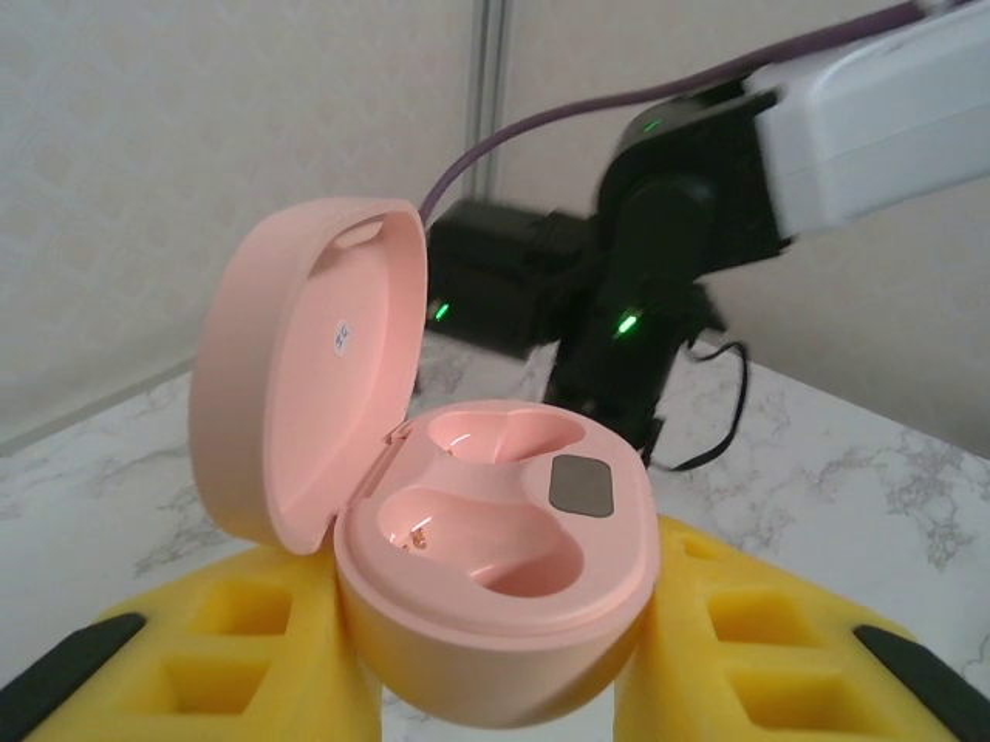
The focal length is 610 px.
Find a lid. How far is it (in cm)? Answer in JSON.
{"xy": [303, 371], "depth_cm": 8.0}
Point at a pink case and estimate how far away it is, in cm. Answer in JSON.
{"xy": [492, 602], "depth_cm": 6.1}
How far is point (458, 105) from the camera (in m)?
0.78
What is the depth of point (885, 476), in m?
0.54
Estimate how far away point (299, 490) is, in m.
0.08
